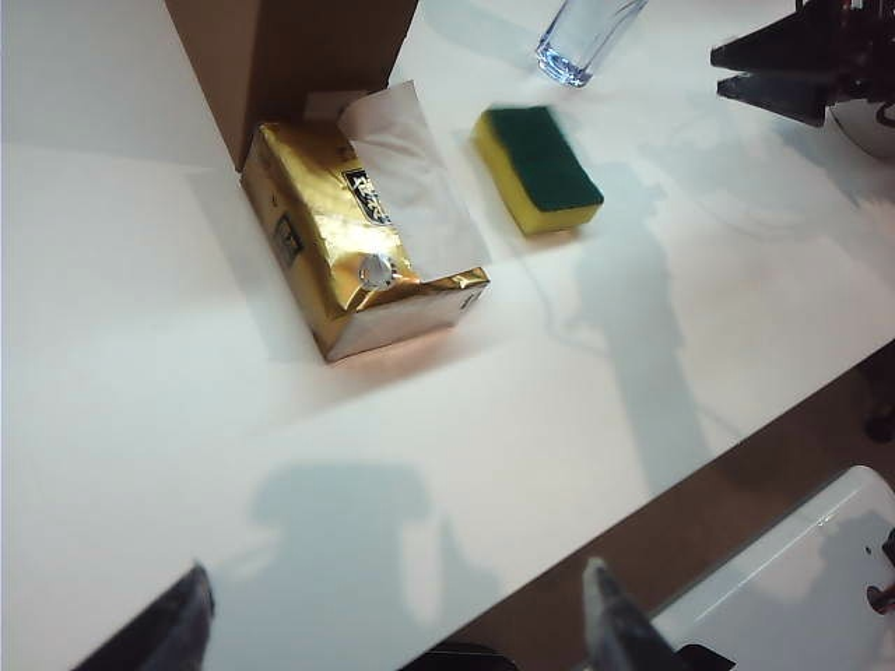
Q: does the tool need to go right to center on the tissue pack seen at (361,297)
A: No
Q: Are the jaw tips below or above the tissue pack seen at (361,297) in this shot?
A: The jaw tips appear below the tissue pack seen at (361,297) in the shot.
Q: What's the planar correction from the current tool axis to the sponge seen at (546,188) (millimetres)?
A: To center the sponge seen at (546,188) on the tool axis, the gripper moves 72 millimetres to the right and 58 millimetres down.
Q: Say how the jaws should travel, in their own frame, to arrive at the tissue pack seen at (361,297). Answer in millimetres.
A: It's 46 millimetres to the left, 68 millimetres down and 245 millimetres forward.
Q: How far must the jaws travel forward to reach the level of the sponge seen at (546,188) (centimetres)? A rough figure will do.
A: Around 42 centimetres to go.
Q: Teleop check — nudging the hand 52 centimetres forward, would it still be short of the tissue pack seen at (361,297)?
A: No
